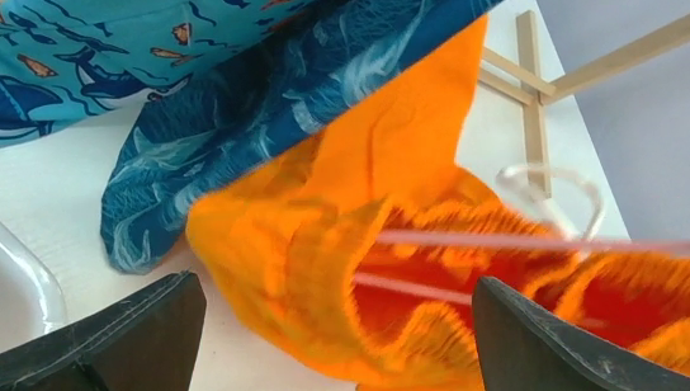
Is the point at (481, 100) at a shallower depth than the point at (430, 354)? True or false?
false
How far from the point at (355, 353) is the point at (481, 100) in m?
0.503
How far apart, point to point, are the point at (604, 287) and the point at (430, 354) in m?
0.082
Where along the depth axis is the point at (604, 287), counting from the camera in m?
0.238
